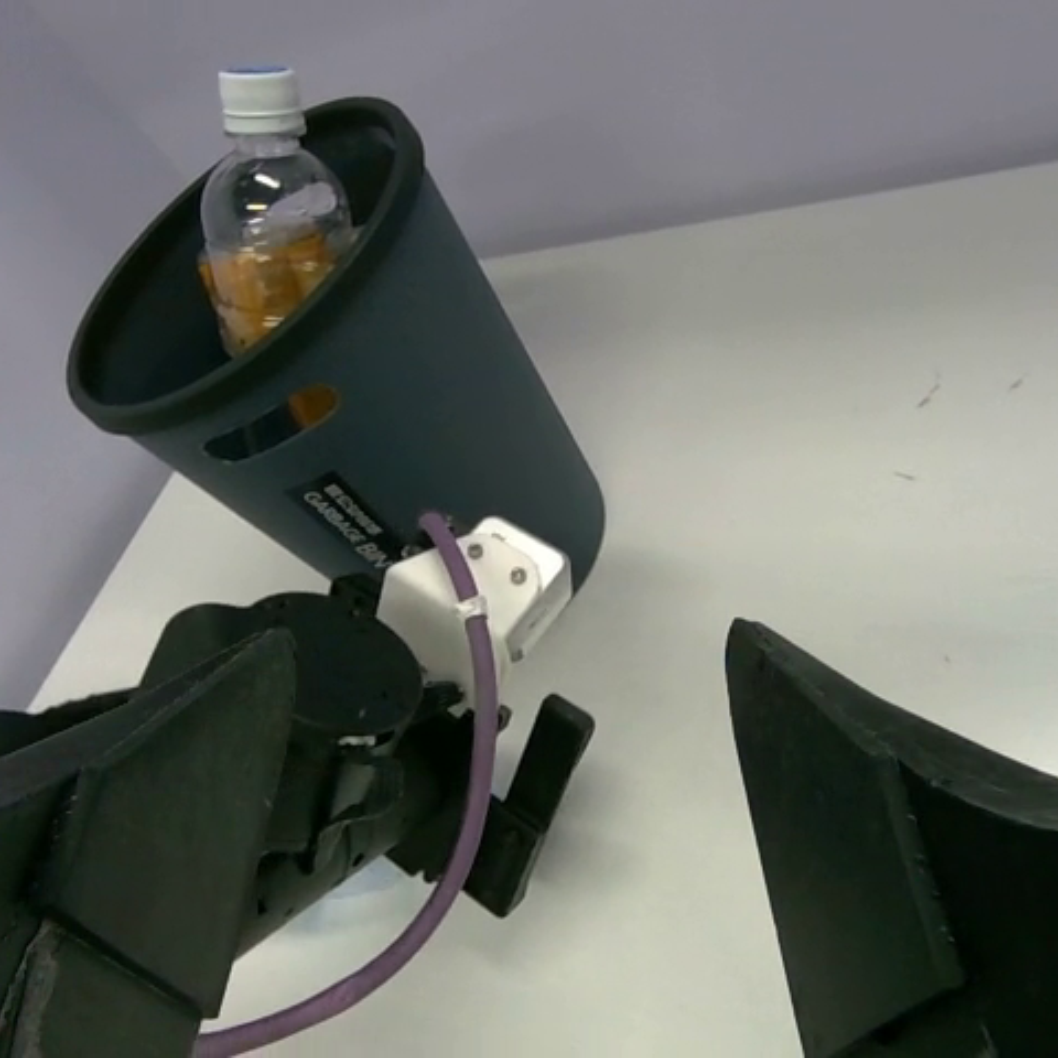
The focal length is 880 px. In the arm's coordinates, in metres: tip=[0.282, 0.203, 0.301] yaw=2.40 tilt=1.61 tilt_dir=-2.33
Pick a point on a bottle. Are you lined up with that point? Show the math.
Bottle: pixel (278, 230)
Spot straight below the gripper: (858, 1019)
Error right in the image ≈ -0.117 m
Error up in the image ≈ 0.247 m
Image right, in the arm's axes = (cos(yaw), sin(yaw)) = (cos(2.40), sin(2.40)) = (-0.737, 0.675)
Image up, in the arm's axes = (-sin(yaw), cos(yaw)) = (-0.675, -0.737)
Move = error right * image right + error up * image up = -0.117 * (-0.737, 0.675) + 0.247 * (-0.675, -0.737) = (-0.080, -0.261) m
Goal = tip + move = (0.282, 0.203) + (-0.080, -0.261) = (0.202, -0.058) m
Length of the move = sqrt((-0.080)^2 + (-0.261)^2) = 0.273 m
Lined up (within 0.02 m)? 0.273 >= 0.02, so no
